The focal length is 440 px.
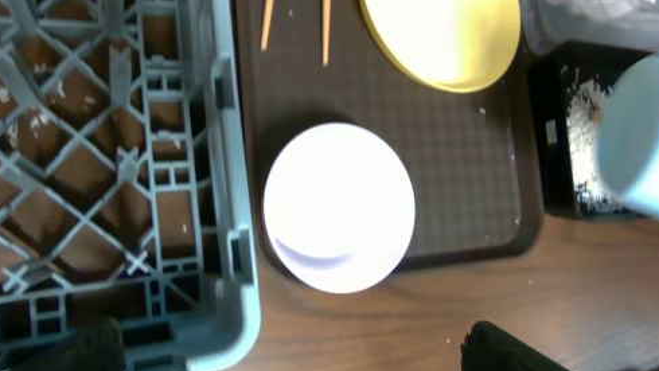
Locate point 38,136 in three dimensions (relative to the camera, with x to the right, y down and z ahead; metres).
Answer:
(-0.190, -0.032, 0.270)

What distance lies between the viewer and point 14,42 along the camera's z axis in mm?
264

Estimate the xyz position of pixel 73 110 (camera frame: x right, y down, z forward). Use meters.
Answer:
(-0.174, -0.051, 0.282)

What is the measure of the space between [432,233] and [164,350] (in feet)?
0.840

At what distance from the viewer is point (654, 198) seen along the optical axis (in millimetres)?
293

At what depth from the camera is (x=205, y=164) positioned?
31.3cm

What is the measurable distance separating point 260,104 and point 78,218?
15.5cm

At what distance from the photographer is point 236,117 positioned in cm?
23.3

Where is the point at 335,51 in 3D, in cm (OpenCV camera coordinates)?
(0.4, -11.5, 37.7)

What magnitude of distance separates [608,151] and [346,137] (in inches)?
7.23

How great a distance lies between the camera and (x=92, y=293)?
0.890 feet

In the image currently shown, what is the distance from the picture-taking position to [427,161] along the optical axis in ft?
1.339

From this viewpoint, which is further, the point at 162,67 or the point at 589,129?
the point at 589,129

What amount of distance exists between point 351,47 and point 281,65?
7.0 cm

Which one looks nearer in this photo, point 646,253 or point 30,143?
point 30,143

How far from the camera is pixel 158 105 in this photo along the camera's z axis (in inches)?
11.95

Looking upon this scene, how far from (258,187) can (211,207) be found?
0.134ft

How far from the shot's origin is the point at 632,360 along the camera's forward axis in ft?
1.670

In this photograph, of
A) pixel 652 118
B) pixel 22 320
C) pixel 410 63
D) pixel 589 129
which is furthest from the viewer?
pixel 589 129

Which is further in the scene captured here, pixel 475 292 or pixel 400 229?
pixel 475 292

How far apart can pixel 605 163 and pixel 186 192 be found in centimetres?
29.9

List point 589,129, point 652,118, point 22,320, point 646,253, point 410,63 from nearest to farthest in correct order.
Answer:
point 22,320, point 652,118, point 410,63, point 589,129, point 646,253

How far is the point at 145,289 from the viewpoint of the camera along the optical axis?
284 millimetres
